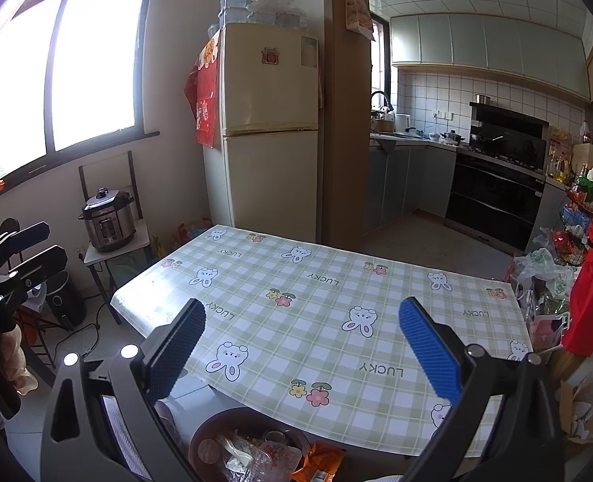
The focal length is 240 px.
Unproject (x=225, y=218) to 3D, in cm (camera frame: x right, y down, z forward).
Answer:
(-34.7, -11.1, 115.2)

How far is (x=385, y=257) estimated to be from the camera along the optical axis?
1.67 m

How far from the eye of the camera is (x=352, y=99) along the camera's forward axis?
42.70 inches

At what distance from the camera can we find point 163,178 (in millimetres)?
1312

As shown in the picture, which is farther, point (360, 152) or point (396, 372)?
point (360, 152)

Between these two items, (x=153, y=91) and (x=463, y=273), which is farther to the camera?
(x=463, y=273)

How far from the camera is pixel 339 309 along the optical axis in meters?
0.59

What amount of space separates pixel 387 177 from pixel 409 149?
37.9 centimetres

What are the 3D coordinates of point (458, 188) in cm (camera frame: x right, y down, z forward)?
(150.7, -47.8, 185.6)

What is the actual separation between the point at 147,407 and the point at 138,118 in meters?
1.64

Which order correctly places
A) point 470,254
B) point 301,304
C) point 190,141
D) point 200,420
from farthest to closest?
point 470,254, point 190,141, point 200,420, point 301,304

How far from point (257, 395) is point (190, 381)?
67.5 centimetres

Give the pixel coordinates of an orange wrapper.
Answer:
(316, 469)

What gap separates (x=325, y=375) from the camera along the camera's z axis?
0.43 meters

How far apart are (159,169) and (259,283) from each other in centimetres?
109.0

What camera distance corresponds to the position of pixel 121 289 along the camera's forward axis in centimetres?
63.0

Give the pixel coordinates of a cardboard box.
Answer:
(586,410)

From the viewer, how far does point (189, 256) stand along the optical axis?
81.4cm

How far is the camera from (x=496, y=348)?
0.40 m

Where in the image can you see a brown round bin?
(208, 434)
